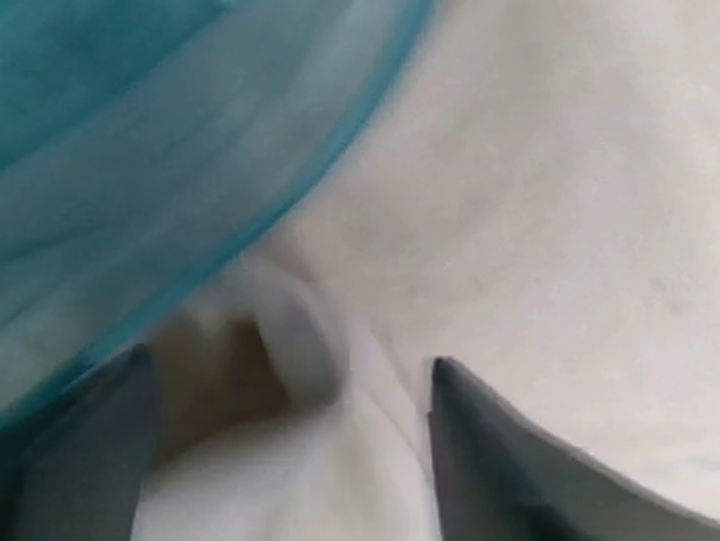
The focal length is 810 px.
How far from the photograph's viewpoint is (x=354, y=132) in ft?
0.670

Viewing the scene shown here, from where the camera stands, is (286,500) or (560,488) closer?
(560,488)

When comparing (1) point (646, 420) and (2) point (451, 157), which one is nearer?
(2) point (451, 157)

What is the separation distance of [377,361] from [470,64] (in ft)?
0.293

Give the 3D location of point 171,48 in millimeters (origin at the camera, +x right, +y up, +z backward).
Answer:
(-43, 50, -181)

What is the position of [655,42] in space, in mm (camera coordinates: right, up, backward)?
(83, 65, -231)

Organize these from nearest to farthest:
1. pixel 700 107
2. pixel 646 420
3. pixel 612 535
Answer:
1. pixel 612 535
2. pixel 700 107
3. pixel 646 420

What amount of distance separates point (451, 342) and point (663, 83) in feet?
0.322

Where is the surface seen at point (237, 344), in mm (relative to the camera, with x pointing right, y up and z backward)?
(-33, -20, -213)

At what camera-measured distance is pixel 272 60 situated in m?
0.185

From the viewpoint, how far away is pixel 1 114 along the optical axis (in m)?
0.172

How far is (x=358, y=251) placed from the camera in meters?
0.224

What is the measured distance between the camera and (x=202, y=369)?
212 millimetres

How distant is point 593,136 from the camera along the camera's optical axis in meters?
0.237

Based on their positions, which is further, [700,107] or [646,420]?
[646,420]

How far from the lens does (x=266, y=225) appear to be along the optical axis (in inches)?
8.01

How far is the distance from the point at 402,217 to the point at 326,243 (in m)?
0.023

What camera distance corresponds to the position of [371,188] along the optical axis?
0.710ft

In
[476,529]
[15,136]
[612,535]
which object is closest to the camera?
[612,535]

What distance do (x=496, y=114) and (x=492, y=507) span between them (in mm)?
146

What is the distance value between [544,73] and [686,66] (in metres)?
0.049

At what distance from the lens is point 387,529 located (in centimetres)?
27.0

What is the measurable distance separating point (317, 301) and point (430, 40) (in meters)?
0.075
